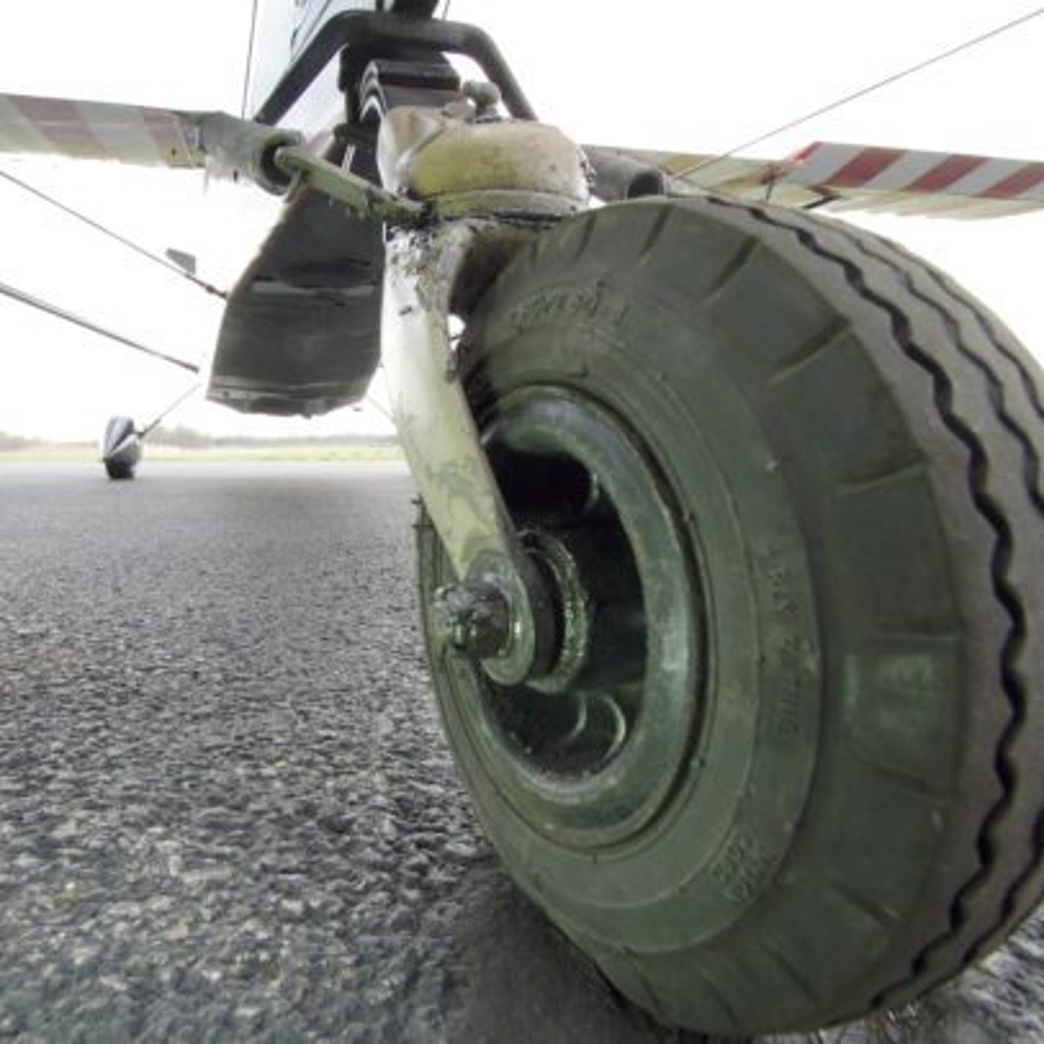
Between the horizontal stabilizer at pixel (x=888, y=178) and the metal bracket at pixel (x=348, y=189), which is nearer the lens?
The metal bracket, by the look of it.
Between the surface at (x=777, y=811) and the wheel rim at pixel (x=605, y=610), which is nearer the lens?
The surface at (x=777, y=811), by the look of it.
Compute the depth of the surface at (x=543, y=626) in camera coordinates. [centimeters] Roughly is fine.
27 centimeters, roughly.
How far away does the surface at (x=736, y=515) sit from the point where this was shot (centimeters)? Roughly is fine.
Close to 23 centimeters.
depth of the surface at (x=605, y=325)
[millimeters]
It's about 253 millimeters away.
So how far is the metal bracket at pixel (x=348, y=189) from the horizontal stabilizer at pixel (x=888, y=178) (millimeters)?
Around 1352 millimeters.
